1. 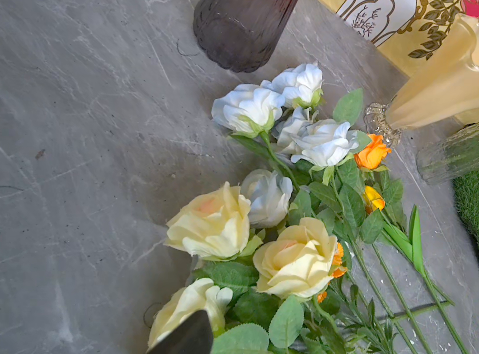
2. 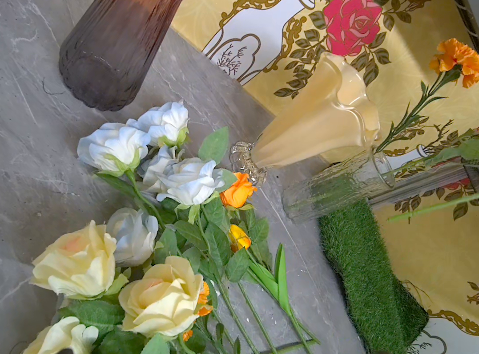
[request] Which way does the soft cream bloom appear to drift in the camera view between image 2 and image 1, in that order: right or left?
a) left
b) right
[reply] b
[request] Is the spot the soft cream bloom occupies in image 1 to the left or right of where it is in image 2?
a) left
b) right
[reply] b
